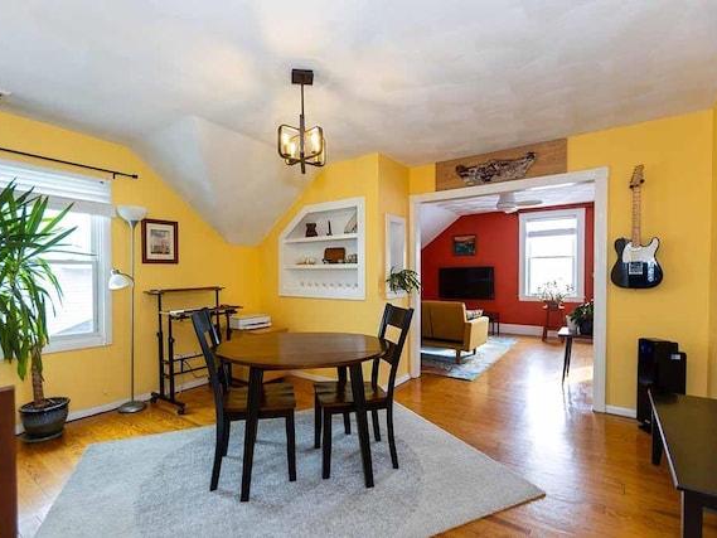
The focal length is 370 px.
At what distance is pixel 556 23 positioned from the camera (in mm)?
1933

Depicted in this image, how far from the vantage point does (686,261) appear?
3.08 metres

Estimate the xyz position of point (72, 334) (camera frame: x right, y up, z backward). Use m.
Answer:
(-2.46, -0.56, -3.12)

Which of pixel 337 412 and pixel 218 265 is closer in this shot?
pixel 337 412

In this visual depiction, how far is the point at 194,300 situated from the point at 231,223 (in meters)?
0.94

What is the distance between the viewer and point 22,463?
2.34m

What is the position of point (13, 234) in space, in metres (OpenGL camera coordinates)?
(-2.26, 0.22, -2.35)

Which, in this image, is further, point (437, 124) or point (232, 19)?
point (437, 124)

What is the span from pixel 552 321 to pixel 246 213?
5838 millimetres

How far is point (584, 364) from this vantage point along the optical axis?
5.03 metres

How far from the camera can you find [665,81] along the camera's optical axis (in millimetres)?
2546

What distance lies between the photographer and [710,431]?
6.29 feet

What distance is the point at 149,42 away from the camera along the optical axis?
6.52ft

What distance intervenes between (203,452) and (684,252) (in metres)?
3.94

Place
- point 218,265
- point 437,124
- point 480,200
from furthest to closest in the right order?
point 480,200
point 218,265
point 437,124

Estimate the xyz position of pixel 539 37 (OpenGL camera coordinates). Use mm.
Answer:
(969, 1244, -2046)

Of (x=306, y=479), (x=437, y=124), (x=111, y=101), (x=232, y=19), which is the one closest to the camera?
(x=232, y=19)

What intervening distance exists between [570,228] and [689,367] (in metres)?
4.48

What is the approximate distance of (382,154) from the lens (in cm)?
389

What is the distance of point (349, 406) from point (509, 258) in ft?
20.6

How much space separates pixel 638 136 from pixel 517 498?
3019mm

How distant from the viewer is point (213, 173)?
3.47 meters

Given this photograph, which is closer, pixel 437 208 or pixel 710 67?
pixel 710 67
